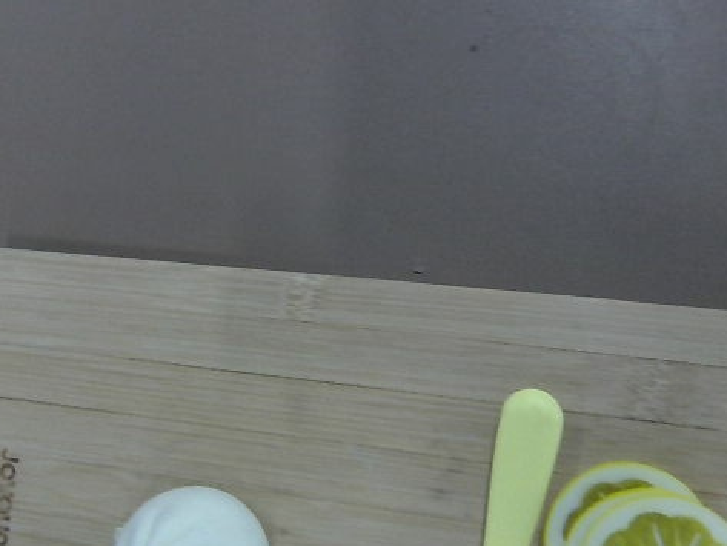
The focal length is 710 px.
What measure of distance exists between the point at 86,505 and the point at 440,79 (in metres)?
0.228

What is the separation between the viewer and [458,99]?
29.7cm

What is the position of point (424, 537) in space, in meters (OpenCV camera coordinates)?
(0.023, 0.099, 0.261)

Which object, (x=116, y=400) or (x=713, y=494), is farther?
(x=116, y=400)

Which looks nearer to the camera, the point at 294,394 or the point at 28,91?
the point at 294,394

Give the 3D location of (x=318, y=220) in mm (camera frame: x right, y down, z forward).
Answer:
(-19, -22, 302)

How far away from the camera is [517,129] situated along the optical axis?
0.954 ft

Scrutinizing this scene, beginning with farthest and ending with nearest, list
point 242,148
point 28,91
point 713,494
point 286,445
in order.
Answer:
1. point 28,91
2. point 242,148
3. point 286,445
4. point 713,494

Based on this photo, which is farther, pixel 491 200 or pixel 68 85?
pixel 68 85

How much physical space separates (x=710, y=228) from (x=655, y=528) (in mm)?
115

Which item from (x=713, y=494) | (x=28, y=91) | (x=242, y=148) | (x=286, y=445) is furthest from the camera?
(x=28, y=91)

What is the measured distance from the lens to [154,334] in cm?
29.2

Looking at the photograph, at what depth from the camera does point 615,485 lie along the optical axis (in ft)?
0.801

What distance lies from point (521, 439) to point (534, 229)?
84 millimetres

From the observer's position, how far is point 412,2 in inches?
12.04

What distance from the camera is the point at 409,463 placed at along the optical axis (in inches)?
10.47

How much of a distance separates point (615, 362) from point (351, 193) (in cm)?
12.5

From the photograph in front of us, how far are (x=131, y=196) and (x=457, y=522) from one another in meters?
0.197

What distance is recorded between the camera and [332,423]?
0.273 m

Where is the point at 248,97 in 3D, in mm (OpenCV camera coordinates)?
(-50, -76, 315)

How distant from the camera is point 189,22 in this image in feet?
1.064

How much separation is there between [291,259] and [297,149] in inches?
1.86

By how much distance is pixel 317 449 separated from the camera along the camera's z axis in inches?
10.76
